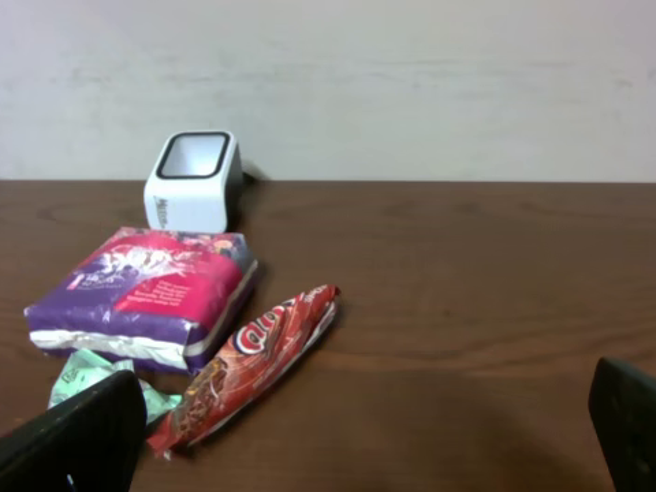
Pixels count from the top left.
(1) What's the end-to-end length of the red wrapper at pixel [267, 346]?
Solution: 15.9 cm
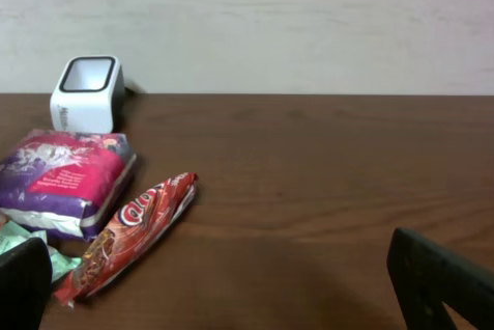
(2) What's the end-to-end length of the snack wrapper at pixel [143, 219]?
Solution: 15.5 cm
